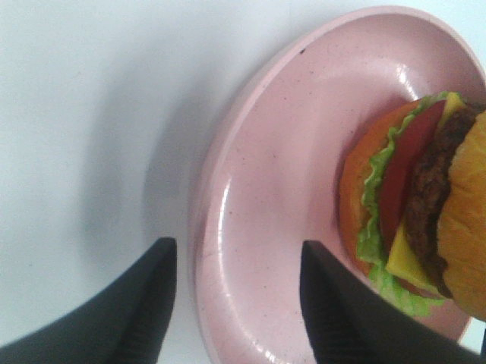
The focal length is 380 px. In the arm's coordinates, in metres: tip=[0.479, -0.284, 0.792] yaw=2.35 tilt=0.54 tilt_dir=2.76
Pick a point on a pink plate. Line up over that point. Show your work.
Pink plate: at (258, 227)
Going straight down, the gripper lands at: (205, 239)
Offset right in the picture ≈ 0.025 m
Offset up in the picture ≈ 0.001 m
Picture right, in the arm's axes = (cos(yaw), sin(yaw)) = (cos(2.35), sin(2.35)) = (-0.703, 0.711)
Picture up, in the arm's axes = (-sin(yaw), cos(yaw)) = (-0.711, -0.703)
Move = offset right × picture right + offset up × picture up = 0.025 × (-0.703, 0.711) + 0.001 × (-0.711, -0.703) = (-0.018, 0.017) m
Goal = tip + move = (0.479, -0.284) + (-0.018, 0.017) = (0.461, -0.267) m
Distance to move = √((-0.018)² + 0.017²) = 0.025 m
Lined up before moving (within 0.02 m)? 0.025 ≥ 0.02, so no
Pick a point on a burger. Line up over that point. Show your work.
Burger: at (425, 205)
Going straight down, the gripper lands at: (205, 239)
Offset right in the picture ≈ 0.082 m
Offset up in the picture ≈ 0.012 m
Picture right, in the arm's axes = (cos(yaw), sin(yaw)) = (cos(2.35), sin(2.35)) = (-0.703, 0.711)
Picture up, in the arm's axes = (-sin(yaw), cos(yaw)) = (-0.711, -0.703)
Move = offset right × picture right + offset up × picture up = 0.082 × (-0.703, 0.711) + 0.012 × (-0.711, -0.703) = (-0.066, 0.050) m
Goal = tip + move = (0.479, -0.284) + (-0.066, 0.050) = (0.413, -0.234) m
Distance to move = √((-0.066)² + 0.050²) = 0.083 m
Lined up before moving (within 0.02 m)? 0.083 ≥ 0.02, so no
